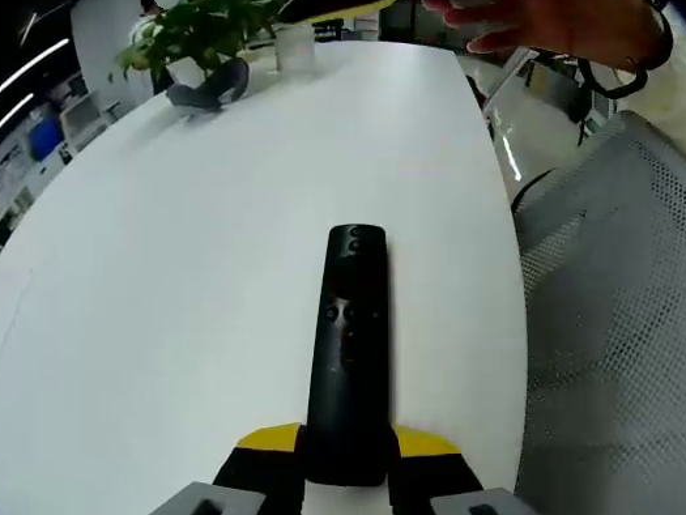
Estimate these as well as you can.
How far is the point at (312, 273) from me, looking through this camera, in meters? 0.177
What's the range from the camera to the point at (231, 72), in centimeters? 42.3
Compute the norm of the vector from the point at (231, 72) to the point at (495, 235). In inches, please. 21.1
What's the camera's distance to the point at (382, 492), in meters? 0.094
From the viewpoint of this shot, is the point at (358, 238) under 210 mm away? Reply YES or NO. YES
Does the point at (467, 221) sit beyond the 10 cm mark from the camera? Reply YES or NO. YES
